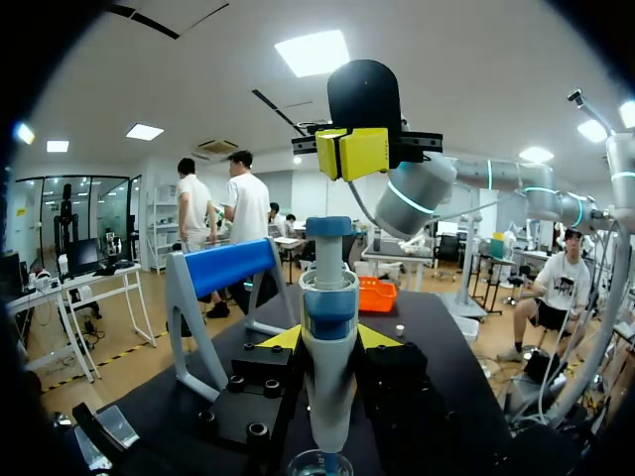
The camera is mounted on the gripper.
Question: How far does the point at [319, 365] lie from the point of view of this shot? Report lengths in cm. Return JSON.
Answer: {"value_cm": 9.4}

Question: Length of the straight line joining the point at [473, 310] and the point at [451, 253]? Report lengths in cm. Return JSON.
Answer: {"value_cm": 185.2}

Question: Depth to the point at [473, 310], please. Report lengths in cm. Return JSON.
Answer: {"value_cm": 204.1}

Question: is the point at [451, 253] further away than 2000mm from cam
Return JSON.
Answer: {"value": true}

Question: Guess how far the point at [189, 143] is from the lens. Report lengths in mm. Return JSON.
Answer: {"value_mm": 3035}

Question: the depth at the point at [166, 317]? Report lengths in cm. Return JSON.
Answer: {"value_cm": 179.1}

